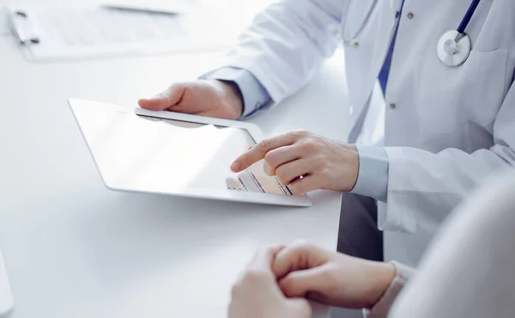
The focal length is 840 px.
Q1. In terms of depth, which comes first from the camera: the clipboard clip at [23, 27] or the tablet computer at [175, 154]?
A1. the tablet computer

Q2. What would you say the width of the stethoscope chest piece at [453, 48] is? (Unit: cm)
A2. 4cm

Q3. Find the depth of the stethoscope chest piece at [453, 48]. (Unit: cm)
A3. 110cm

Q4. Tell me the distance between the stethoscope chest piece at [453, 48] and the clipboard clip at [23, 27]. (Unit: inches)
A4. 25in

